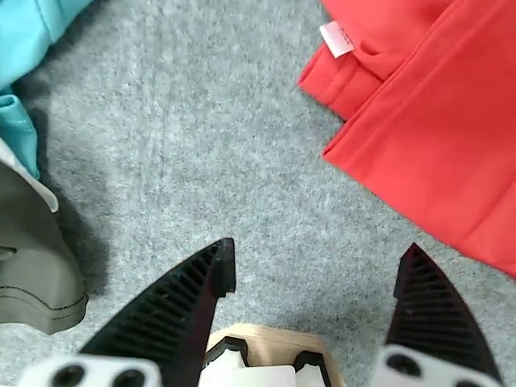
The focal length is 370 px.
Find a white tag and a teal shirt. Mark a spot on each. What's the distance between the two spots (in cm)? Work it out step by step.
White tag: at (337, 39), depth ≈ 16.7 cm
Teal shirt: at (31, 31), depth ≈ 15.1 cm
Difference across the image ≈ 12.9 cm
Depth difference = 16.7 - 15.1 = 1.6 cm
Total distance = sqrt(difference across the image^2 + depth difference^2) = sqrt(12.9^2 + 1.6^2) = 13.0 cm
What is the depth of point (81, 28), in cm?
17.4
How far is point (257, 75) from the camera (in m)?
0.181
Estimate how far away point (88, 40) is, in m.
0.176
